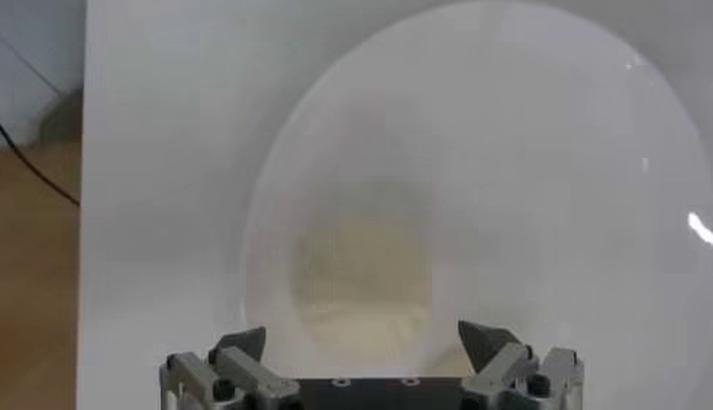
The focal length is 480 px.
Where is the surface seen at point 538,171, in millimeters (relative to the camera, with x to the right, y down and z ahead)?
(114, -21, 304)

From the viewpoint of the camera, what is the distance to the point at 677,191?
1.015 ft

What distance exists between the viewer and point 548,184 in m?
0.31

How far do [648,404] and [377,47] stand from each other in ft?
0.96

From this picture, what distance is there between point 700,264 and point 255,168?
29.3 cm

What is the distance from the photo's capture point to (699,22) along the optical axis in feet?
1.10

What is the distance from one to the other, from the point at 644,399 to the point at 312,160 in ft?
0.90

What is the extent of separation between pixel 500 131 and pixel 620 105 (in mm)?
76

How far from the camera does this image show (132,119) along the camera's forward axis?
0.843ft

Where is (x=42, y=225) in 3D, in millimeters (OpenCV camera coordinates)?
(-610, 39, 902)

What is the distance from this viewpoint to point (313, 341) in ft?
0.88

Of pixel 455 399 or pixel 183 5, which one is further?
pixel 183 5

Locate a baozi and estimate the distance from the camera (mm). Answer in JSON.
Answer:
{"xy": [361, 286], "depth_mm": 277}

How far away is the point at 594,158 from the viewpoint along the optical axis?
308 millimetres

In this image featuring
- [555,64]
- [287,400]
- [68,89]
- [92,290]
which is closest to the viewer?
[287,400]

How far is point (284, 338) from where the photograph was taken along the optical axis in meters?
0.26

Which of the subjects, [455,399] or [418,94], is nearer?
[455,399]

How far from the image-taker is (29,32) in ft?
2.27
